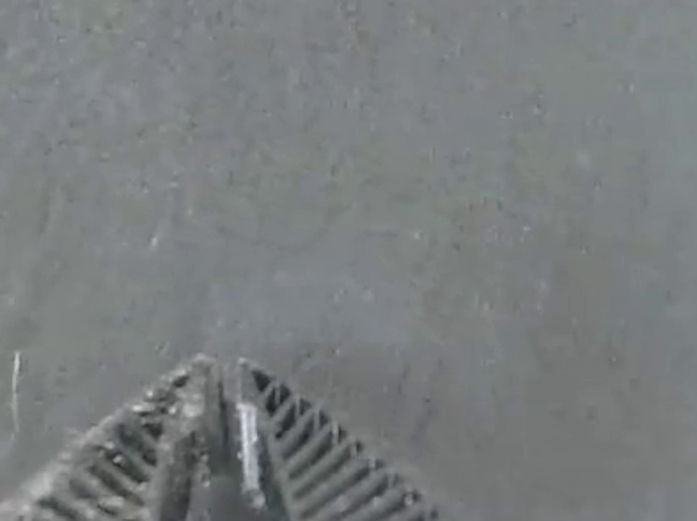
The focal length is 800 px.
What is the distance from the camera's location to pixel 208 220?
154mm

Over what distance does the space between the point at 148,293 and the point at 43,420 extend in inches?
1.14

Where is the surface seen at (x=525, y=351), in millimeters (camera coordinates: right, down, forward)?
(37, 19, 171)

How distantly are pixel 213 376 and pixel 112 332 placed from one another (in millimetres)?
25

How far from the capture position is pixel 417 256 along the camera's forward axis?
16.7 centimetres

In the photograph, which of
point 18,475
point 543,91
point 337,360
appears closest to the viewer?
point 18,475

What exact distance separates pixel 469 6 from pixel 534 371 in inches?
3.20

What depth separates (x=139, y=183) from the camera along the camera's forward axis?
5.97 inches

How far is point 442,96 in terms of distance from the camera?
17.6 cm

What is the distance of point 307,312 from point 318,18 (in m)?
0.063

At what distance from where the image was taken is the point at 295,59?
6.59 inches

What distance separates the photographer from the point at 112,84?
155 millimetres

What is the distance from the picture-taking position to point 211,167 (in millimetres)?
157

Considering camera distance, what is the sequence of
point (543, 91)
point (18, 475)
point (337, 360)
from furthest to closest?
point (543, 91)
point (337, 360)
point (18, 475)

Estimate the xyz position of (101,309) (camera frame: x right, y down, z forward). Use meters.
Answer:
(-0.045, 0.009, 0.144)

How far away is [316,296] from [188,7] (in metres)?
0.064

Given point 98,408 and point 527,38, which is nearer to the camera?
point 98,408

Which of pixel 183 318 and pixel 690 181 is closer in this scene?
pixel 183 318

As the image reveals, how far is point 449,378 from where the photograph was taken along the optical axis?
0.164 metres

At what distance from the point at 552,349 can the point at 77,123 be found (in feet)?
0.352

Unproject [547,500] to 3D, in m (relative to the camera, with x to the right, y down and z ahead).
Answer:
(0.040, 0.049, 0.167)

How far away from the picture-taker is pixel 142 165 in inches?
6.01
